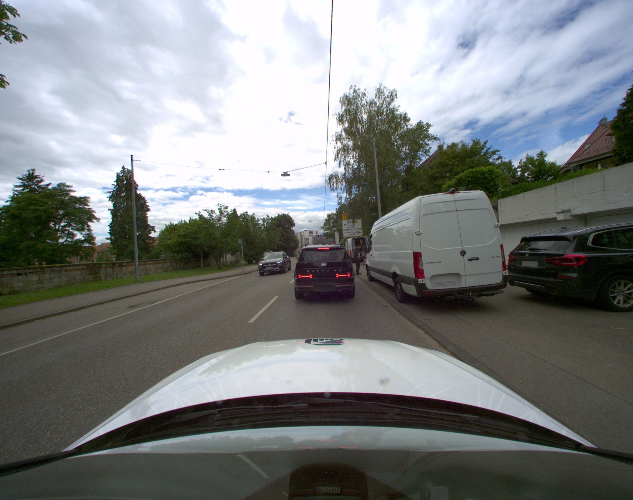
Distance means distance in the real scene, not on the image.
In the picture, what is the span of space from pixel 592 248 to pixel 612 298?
96 cm

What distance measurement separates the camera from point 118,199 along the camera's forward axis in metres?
44.9

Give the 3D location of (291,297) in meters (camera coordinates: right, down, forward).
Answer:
(-0.91, 1.51, 7.40)

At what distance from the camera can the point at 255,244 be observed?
33819mm

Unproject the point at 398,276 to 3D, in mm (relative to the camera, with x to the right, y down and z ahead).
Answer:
(2107, 762, 6455)

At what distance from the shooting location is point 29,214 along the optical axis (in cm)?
3324

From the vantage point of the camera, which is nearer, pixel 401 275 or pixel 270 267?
pixel 401 275

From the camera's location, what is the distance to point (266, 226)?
1457 inches

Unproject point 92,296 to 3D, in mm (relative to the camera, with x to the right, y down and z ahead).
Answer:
(-10226, 2126, 10585)

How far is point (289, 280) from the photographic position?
11852 millimetres

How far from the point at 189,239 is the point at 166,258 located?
4.90 m

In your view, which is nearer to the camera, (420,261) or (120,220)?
(420,261)

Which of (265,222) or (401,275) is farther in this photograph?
(265,222)

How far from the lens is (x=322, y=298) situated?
22.5 feet

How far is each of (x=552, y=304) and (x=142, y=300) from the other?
12976 mm

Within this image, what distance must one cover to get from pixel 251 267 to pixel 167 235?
42.3 ft

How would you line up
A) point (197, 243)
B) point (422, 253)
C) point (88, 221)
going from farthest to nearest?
point (88, 221)
point (197, 243)
point (422, 253)

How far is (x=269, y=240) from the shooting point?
36.7 m

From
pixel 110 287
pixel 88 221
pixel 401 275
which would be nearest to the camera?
pixel 401 275

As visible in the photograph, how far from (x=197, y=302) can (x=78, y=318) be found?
3.21m

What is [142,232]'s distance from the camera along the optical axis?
46.5 metres

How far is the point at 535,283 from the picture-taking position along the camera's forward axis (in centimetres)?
508

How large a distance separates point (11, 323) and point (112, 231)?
1917 inches
